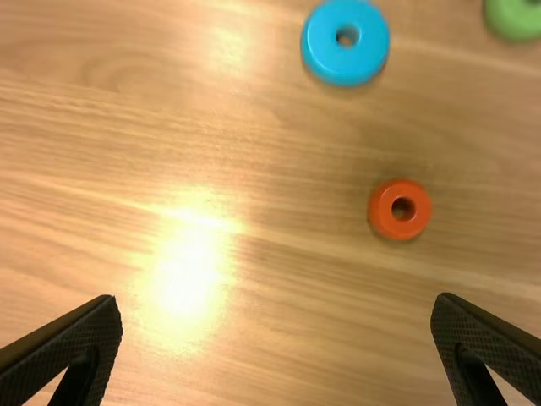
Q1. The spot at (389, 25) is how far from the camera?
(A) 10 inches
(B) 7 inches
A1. (A) 10 inches

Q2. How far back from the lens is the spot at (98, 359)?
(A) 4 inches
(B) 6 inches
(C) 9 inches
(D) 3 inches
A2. (D) 3 inches

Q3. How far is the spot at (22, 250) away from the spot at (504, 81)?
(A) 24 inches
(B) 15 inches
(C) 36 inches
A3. (B) 15 inches

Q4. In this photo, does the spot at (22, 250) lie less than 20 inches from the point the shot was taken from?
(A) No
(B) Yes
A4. (B) Yes

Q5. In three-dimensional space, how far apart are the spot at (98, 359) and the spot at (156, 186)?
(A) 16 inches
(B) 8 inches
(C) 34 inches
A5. (B) 8 inches

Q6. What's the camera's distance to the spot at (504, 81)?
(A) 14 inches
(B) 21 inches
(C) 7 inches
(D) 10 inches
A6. (D) 10 inches

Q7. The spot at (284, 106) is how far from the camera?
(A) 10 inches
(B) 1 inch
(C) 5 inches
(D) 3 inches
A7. (A) 10 inches

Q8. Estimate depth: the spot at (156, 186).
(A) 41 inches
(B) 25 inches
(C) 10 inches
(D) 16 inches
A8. (C) 10 inches

